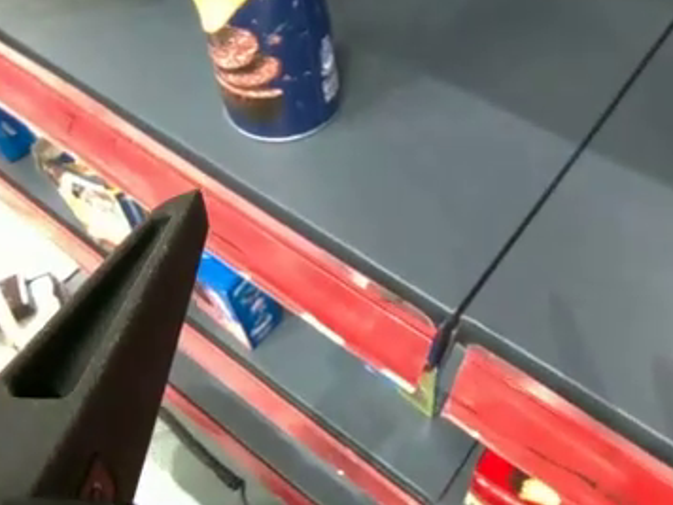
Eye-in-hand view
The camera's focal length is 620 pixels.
Depth of the spot at (74,87) from the viewer? No need to be exact. Tell me briefly.
About 402mm.
What distance separates the spot at (169,84) from the camera? No need to be exact. Tell me briefly.
Approximately 382mm.
The spot at (224,16) is it farther from camera than the spot at (21,182)? True or false?
False.
Guess how far the spot at (34,278) is from the lens. No need to be exact. Tell me briefly.
Close to 1488mm.
Depth-wise, which is further back, the spot at (263,0) or the spot at (46,121)? Tell me briefly.
The spot at (46,121), by depth.
